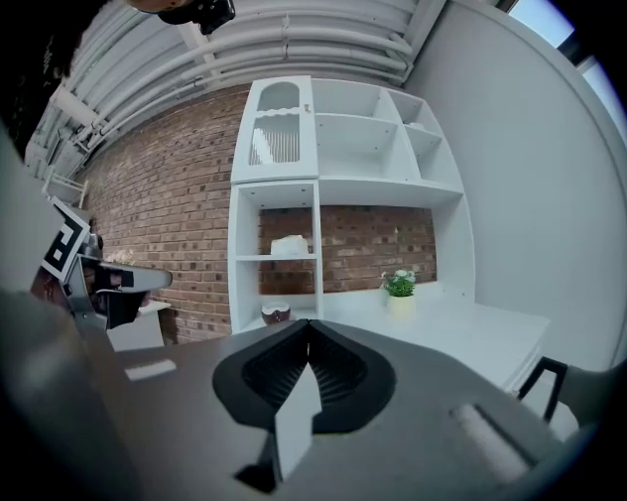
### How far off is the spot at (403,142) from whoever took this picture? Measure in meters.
0.506 m

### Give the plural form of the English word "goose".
Geese

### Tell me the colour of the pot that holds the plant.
The pot is pale yellow.

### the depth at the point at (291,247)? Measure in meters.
0.455 m

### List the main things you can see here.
There is a white desk with shelves, a potted plant, a dark bowl-like object, a pale item on a shelf, a brick wall, ceiling pipes and part of a gripper.

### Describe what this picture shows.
A fisheye view from a gripper-mounted camera shows a white desk with a tall shelving unit against a brick wall, with a small potted plant on the desktop.

